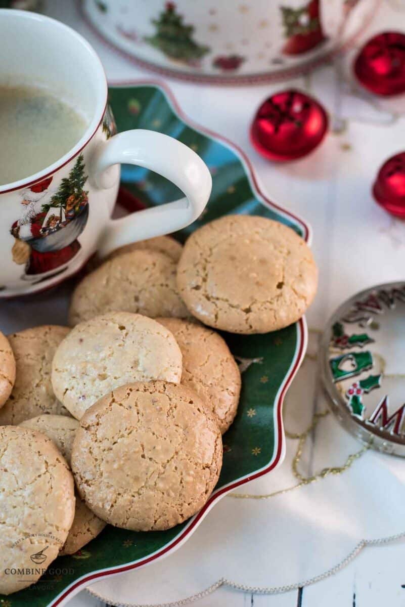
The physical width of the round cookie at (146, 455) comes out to 55 millimeters.
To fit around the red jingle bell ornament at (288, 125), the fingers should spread 40 millimeters.
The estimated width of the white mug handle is 43 millimeters.
